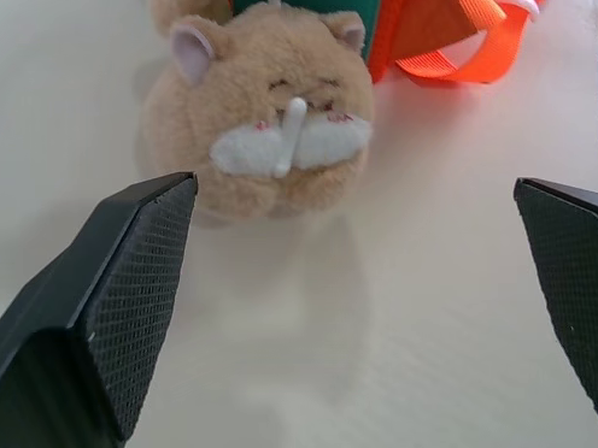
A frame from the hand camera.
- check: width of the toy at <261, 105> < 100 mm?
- yes
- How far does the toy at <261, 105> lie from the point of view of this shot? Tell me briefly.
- The estimated depth of the toy at <261, 105> from the camera is 151 mm.
